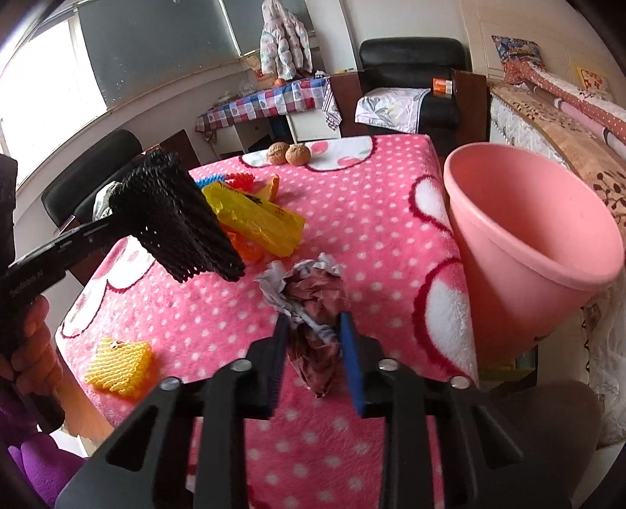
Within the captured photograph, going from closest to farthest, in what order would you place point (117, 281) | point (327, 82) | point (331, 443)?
point (331, 443), point (117, 281), point (327, 82)

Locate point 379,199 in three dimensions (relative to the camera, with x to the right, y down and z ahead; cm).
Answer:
(6.8, -6.1, 23.9)

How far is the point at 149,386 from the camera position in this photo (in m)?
0.14

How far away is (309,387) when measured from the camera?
0.12 meters

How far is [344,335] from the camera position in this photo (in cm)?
10.7

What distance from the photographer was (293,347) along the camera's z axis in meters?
0.12

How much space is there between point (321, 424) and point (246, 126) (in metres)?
2.20

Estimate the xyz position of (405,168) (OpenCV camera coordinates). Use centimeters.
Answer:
(10.9, -10.7, 25.9)

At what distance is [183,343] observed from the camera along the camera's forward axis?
0.17 m

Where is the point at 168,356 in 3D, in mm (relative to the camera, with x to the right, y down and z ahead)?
(-121, 81, 161)

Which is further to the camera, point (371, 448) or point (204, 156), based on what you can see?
point (204, 156)

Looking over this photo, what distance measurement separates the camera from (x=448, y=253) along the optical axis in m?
0.16

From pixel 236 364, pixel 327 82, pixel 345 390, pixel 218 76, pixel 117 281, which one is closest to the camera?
pixel 236 364

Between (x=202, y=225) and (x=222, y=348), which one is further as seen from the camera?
(x=222, y=348)

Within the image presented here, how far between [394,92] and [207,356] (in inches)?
61.99

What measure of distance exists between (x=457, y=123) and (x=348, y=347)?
1.42m

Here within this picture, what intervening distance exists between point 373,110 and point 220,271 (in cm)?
137.1

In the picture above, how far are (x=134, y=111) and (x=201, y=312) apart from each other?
1.95 metres

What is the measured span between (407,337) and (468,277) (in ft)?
0.34

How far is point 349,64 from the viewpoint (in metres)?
1.49

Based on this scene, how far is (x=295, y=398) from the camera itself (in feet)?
0.41

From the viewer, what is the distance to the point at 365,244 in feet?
0.65
